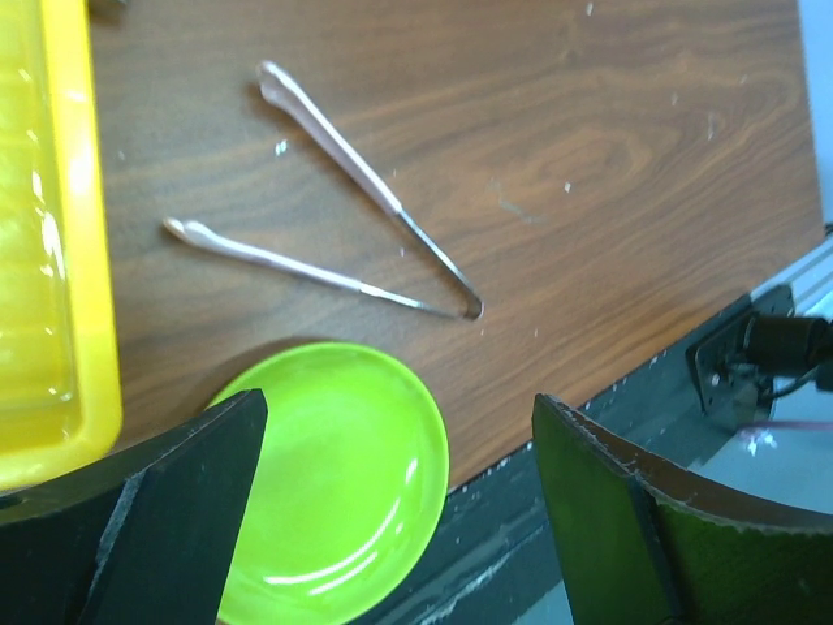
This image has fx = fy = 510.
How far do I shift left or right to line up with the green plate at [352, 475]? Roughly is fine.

Left by 3cm

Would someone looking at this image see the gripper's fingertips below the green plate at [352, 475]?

No

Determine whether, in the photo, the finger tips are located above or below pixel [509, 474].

Above

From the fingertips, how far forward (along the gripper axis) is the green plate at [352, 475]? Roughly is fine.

About 4cm

